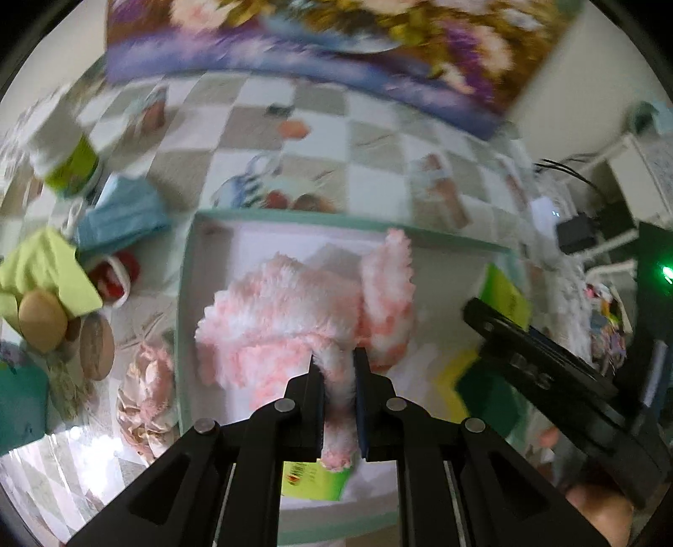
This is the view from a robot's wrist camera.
How far into the scene is pixel [184, 314], counting from the camera? Answer: roughly 13.4 cm
If you measured straight from pixel [405, 449] to pixel [184, 314] with a ruler, what would you get? Answer: roughly 13.6 cm
Find the distance between pixel [447, 179] and the camera. Answer: roughly 25.1 cm
